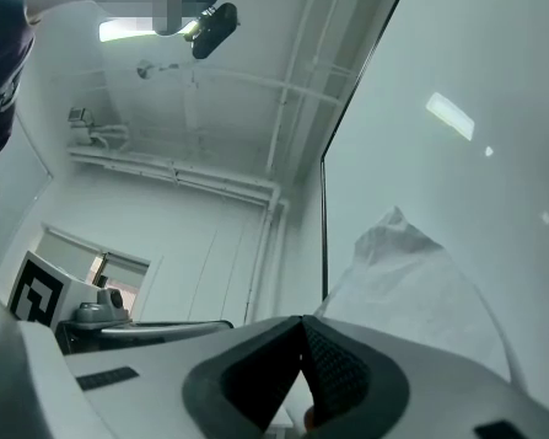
**What distance separates the spot at pixel (x=295, y=134) from the spot at pixel (x=184, y=96) (feet)?**
approximately 5.1 feet

**Along the viewing direction, how far away is the spot at pixel (x=302, y=118) (feet)?**
approximately 6.5 feet

**how far apart the spot at pixel (x=302, y=118) and the spot at pixel (x=150, y=231)
Give it in feet.**
approximately 7.3 feet

**Compute the depth of the spot at pixel (x=225, y=167) in camera coordinates. Give it in feet.**
approximately 9.1 feet

**What distance is the spot at pixel (x=150, y=231) from the camera at (feet)?**
approximately 6.8 feet

**Quick one: depth of the spot at pixel (x=128, y=231) (feet)?**
approximately 6.7 feet

**Any idea how far the spot at pixel (x=128, y=231) is from the spot at pixel (x=225, y=167) (feet)?**
approximately 5.2 feet

**Tell me the distance from the viewpoint to the spot at pixel (x=171, y=175). Give it in feet.**
approximately 7.5 feet

